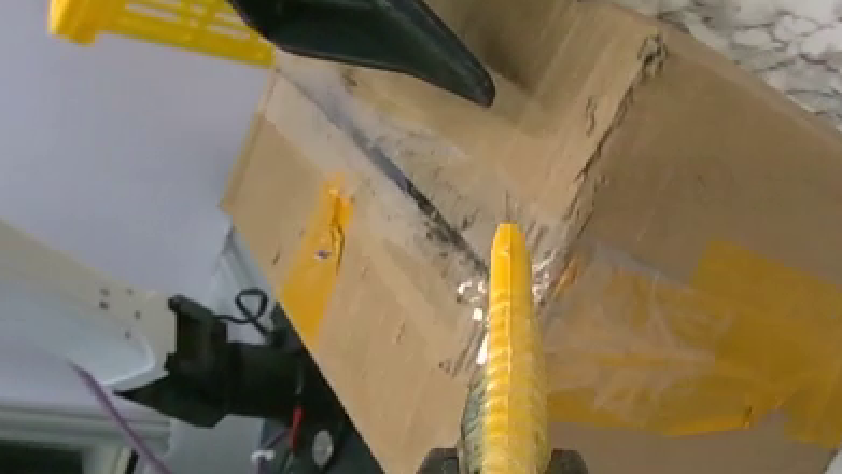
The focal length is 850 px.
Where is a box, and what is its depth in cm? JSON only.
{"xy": [737, 272], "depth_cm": 25.0}
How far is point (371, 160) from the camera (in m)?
0.302
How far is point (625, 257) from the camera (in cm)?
22.7
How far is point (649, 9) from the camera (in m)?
0.470
